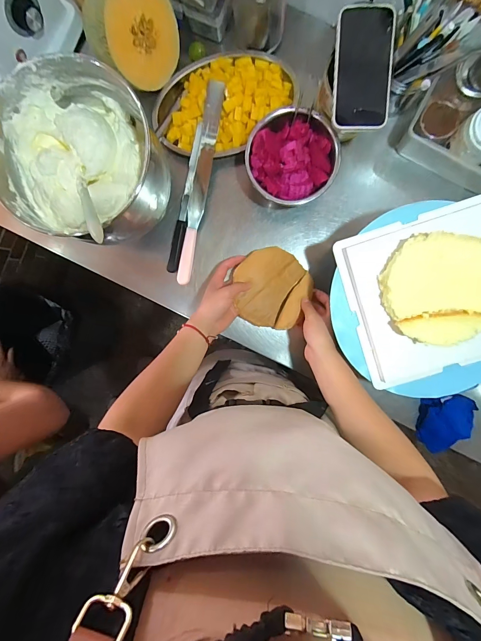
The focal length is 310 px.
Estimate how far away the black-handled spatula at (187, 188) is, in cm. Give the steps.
Edges: (202, 122), (171, 273)
Real span ≈ 29.2 cm
Span in the image = sqrt((202 - 171)^2 + (273 - 122)^2) = 154 px
Distance = focal length * real span / span in the image = 310 * 29.2 / 154 = 58.8 cm
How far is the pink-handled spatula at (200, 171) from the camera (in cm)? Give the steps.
Edges: (217, 81), (182, 285)
Real span ≈ 38.9 cm
Span in the image = sqrt((217 - 182)^2 + (285 - 81)^2) = 207 px
Distance = focal length * real span / span in the image = 310 * 38.9 / 207 = 58.3 cm
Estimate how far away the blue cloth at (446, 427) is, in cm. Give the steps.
Edges: (415, 424), (474, 424)
Real span ≈ 11.4 cm
Span in the image = 474 - 415 = 59 px
Distance = focal length * real span / span in the image = 310 * 11.4 / 59 = 59.9 cm
